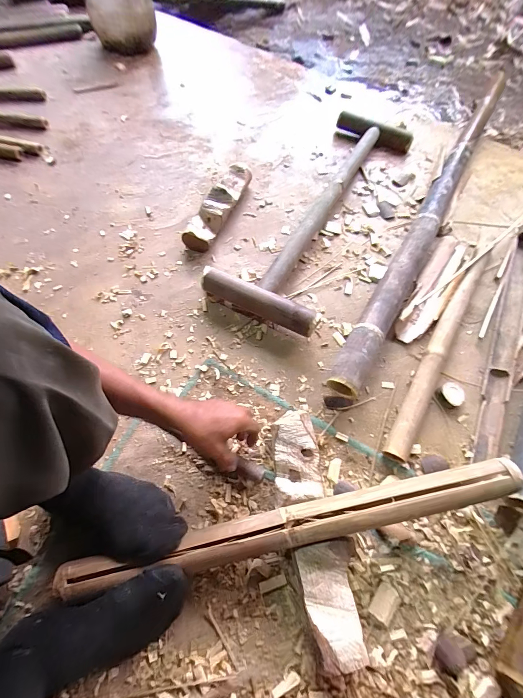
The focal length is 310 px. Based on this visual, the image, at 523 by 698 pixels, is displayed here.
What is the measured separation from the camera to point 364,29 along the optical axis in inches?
69.45

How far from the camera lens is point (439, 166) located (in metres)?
0.89

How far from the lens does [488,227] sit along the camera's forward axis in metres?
0.84

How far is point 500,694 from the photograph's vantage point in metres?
0.41

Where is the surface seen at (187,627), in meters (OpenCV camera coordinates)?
(-0.104, 0.394, 0.436)

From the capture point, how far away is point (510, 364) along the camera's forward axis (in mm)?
636

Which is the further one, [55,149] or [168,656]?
[55,149]

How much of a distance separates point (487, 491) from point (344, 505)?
0.658 ft

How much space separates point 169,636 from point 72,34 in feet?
5.61

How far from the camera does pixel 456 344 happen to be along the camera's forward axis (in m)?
0.68

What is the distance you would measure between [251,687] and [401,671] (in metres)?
0.21

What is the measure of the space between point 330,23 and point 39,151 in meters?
1.87

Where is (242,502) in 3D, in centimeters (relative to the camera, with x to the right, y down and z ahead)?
(-3.1, 25.3, 50.8)

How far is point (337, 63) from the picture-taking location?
5.233ft

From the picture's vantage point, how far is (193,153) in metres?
0.92

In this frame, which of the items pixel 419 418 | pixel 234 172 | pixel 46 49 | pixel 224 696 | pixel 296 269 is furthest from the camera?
pixel 46 49

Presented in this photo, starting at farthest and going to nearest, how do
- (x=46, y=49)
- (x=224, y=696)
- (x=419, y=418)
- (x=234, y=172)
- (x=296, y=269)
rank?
(x=46, y=49), (x=234, y=172), (x=296, y=269), (x=419, y=418), (x=224, y=696)

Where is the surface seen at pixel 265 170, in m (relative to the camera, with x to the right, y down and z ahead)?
(0.012, -0.526, 0.906)

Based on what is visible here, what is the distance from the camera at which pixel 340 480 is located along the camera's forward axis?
536mm

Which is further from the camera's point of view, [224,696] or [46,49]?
[46,49]

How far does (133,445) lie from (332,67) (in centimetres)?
202.2

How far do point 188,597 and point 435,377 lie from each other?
563mm

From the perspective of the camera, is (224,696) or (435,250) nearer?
(224,696)
